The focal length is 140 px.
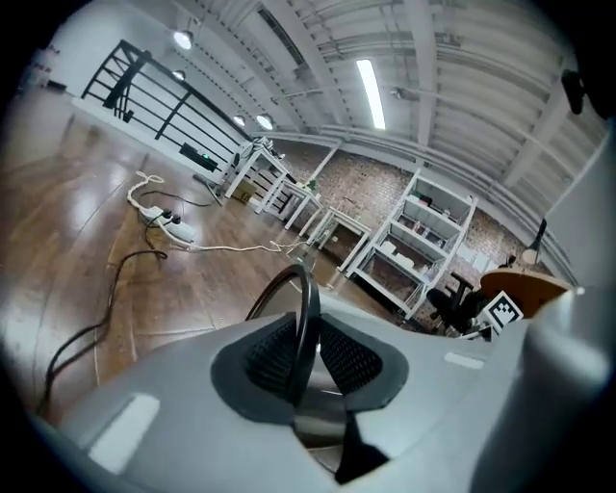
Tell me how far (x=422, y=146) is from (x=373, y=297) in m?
2.570

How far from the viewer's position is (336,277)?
150.5 cm

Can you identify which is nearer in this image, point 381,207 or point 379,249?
point 379,249

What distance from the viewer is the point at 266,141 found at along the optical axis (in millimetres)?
1524

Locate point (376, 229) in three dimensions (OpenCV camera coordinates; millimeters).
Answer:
(1233, -201, 2461)

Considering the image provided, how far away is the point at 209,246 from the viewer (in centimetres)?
50.0

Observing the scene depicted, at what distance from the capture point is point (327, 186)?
3.175m

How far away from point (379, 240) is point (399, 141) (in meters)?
1.874

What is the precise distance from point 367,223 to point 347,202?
2.009 feet

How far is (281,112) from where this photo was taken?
148.45 inches

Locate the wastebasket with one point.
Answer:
(306, 290)

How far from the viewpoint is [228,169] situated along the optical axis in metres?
1.984

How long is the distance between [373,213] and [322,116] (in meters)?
2.918

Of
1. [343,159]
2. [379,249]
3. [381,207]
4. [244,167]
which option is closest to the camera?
[244,167]

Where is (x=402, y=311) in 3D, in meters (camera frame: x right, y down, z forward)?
(1.393, 1.046, 1.789)

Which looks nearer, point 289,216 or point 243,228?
point 243,228

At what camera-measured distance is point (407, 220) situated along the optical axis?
7.213 ft

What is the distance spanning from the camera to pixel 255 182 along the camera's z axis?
2.670 meters
